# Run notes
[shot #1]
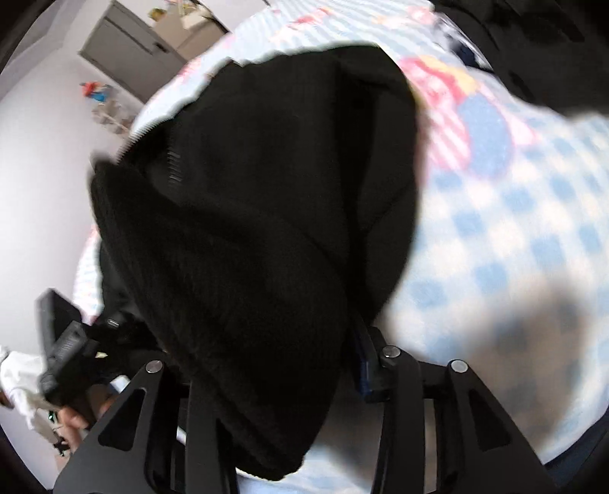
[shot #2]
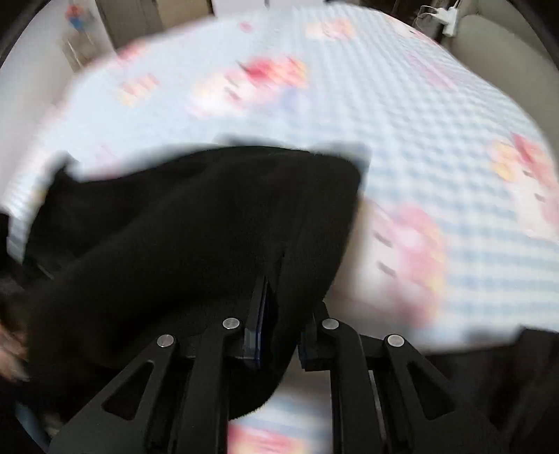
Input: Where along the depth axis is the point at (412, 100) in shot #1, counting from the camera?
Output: 0.148 metres
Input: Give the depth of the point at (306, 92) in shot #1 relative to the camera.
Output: 0.135 metres
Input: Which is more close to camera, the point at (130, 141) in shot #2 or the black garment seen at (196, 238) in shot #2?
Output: the black garment seen at (196, 238) in shot #2
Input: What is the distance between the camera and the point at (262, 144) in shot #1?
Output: 0.137 metres
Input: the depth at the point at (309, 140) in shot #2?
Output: 0.251 metres
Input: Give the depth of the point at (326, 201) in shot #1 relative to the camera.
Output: 0.124 metres
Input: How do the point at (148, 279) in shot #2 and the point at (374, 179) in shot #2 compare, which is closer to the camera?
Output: the point at (148, 279) in shot #2
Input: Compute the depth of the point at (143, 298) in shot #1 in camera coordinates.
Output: 0.060 metres
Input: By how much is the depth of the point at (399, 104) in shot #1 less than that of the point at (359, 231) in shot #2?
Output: 0.057 metres
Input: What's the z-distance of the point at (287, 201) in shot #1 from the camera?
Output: 0.129 metres
